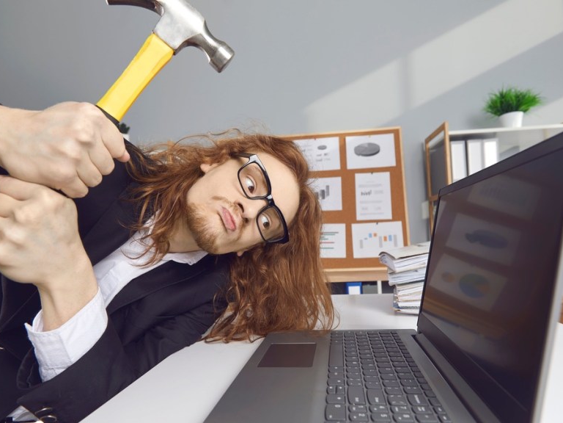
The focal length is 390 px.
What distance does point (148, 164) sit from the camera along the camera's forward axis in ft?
3.94

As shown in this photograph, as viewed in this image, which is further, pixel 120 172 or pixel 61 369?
pixel 120 172

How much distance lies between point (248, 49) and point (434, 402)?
2571 millimetres

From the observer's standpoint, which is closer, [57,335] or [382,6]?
[57,335]

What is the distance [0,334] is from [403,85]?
8.05ft

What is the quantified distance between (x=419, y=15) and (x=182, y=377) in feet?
8.65

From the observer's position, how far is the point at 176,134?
2698 mm

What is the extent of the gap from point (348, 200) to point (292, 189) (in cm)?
134

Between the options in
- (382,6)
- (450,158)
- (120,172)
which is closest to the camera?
(120,172)

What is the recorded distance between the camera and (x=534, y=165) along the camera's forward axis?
445 mm

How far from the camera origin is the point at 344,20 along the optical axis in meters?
2.57

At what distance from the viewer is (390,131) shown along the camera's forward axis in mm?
2460

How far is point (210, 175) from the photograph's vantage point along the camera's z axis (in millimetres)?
1175

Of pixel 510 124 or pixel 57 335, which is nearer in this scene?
pixel 57 335

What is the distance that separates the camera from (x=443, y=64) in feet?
8.17

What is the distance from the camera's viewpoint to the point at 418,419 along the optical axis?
442 mm

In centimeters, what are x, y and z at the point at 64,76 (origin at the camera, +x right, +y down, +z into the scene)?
(-158, -98, 278)

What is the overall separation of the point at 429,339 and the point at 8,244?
72 centimetres

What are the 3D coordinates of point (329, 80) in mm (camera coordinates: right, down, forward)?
(317, -871, 2592)

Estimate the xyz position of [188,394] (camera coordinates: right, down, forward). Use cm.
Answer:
(-14, 27, 58)

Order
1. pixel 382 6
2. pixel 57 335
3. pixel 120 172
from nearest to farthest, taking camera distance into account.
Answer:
1. pixel 57 335
2. pixel 120 172
3. pixel 382 6

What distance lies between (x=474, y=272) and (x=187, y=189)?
2.78 ft

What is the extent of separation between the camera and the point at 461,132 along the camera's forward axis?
209 cm
